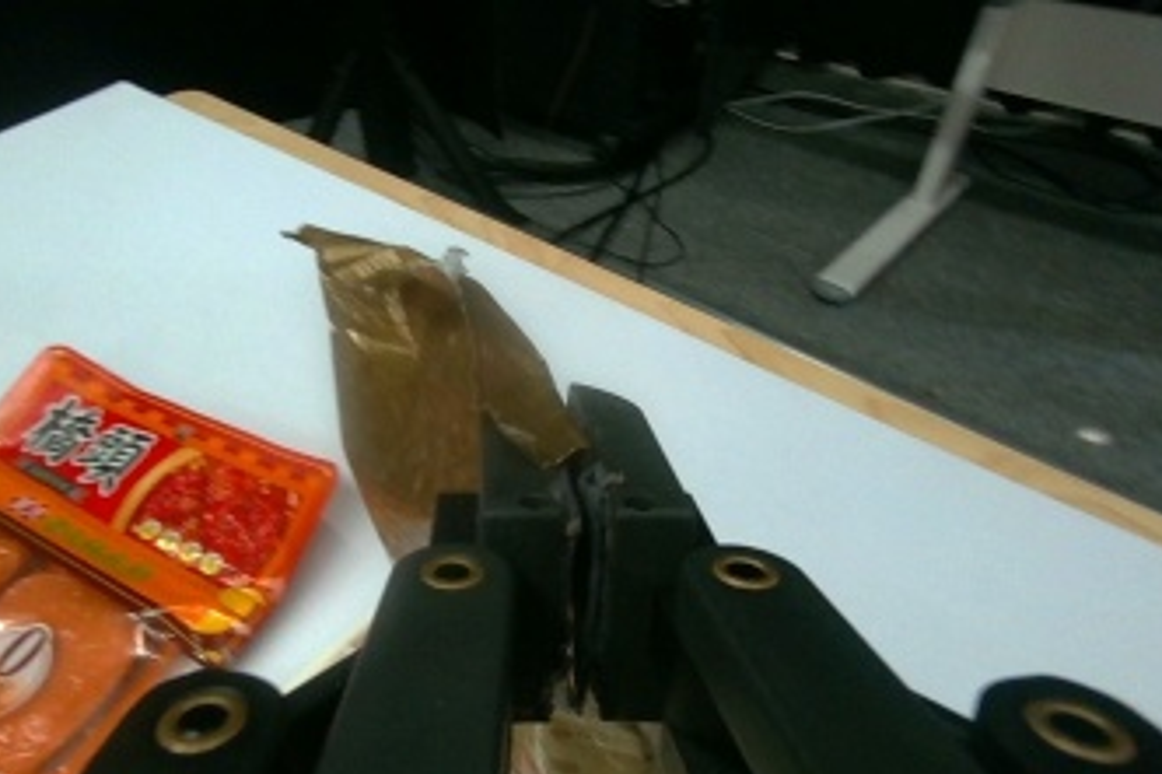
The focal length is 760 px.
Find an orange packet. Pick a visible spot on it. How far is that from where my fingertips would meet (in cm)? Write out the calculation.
Where the fingertips would meet: pixel (537, 477), depth ≈ 11.2 cm
Orange packet: pixel (173, 502), depth ≈ 31.2 cm
Forward = object depth − fingertip depth = 31.2 − 11.2 = 20.0 cm
Right of the fingertips ≈ -13.4 cm
Down from the fingertips ≈ 2.5 cm
Distance = √(forward² + right² + down²) = √(20.0² + (-13.4)² + 2.5²) = 24.2 cm
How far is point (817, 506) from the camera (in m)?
0.30
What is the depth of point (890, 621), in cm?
26.6
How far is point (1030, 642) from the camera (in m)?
0.26
